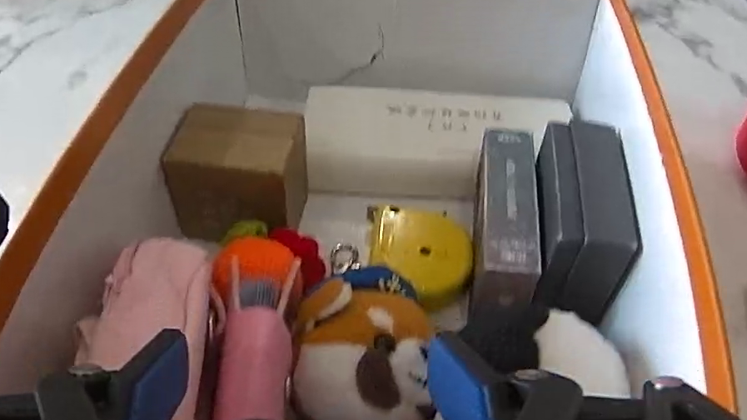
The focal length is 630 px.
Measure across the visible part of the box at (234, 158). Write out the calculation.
True size ≈ 5.4 cm
Opposite edges: (234, 107), (234, 222)
Apparent size = 222 − 107 = 115 px
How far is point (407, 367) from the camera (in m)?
0.19
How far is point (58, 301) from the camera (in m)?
0.19
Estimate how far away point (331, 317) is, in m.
0.21
